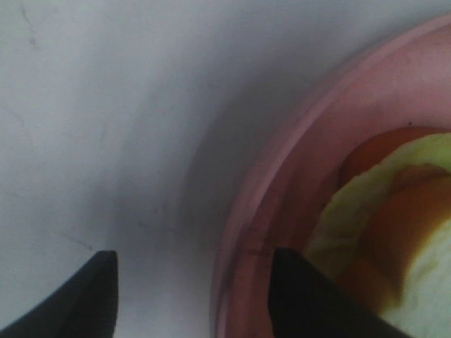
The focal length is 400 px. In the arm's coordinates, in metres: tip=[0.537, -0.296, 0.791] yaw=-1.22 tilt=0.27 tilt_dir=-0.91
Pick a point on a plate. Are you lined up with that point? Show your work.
Plate: pixel (259, 223)
Spot straight below the gripper: (170, 233)
Gap right in the picture: about 0.025 m
Gap up in the picture: about 0.012 m
Picture right, in the arm's axes = (cos(yaw), sin(yaw)) = (cos(-1.22), sin(-1.22)) = (0.344, -0.939)
Picture up, in the arm's axes = (-sin(yaw), cos(yaw)) = (0.939, 0.344)
Move = gap right * picture right + gap up * picture up = 0.025 * (0.344, -0.939) + 0.012 * (0.939, 0.344) = (0.020, -0.019) m
New position = tip + move = (0.537, -0.296) + (0.020, -0.019) = (0.557, -0.315) m
Distance to move = sqrt(0.020^2 + (-0.019)^2) = 0.028 m
Lined up (within 0.02 m)? 0.028 >= 0.02, so no
